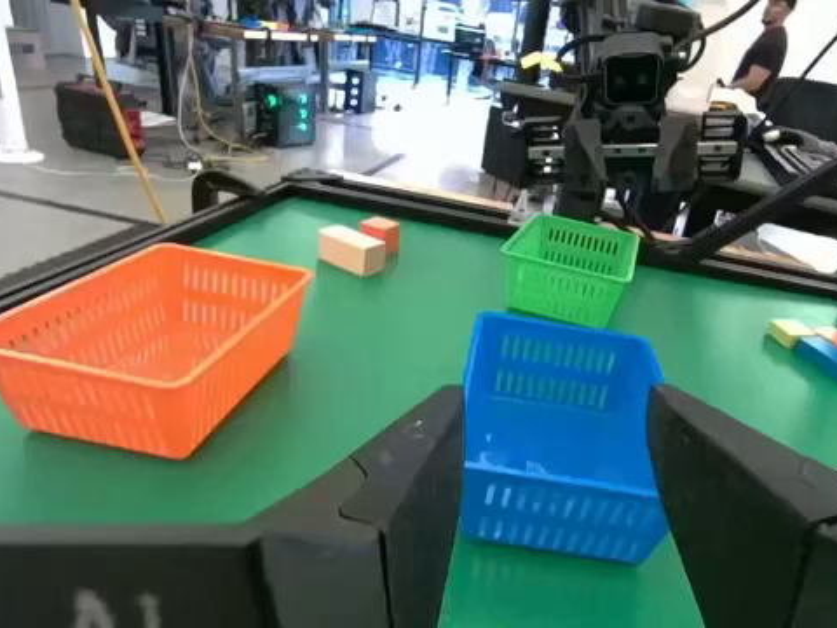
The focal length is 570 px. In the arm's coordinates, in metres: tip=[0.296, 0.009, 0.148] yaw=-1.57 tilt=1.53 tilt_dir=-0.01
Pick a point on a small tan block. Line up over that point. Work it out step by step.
Small tan block: pixel (351, 250)
Spot straight below the gripper: below the image
Error right in the image ≈ -0.137 m
Error up in the image ≈ 0.413 m
Image right, in the arm's axes = (cos(yaw), sin(yaw)) = (cos(-1.57), sin(-1.57)) = (0.001, -1.000)
Image up, in the arm's axes = (-sin(yaw), cos(yaw)) = (1.000, 0.001)
Move = error right × image right + error up × image up = -0.137 × (0.001, -1.000) + 0.413 × (1.000, 0.001) = (0.413, 0.137) m
New position = tip + move = (0.296, 0.009) + (0.413, 0.137) = (0.709, 0.146) m
Length of the move = √(0.413² + 0.137²) = 0.435 m
Already lined up (within 0.02 m)? 0.435 ≥ 0.02, so no
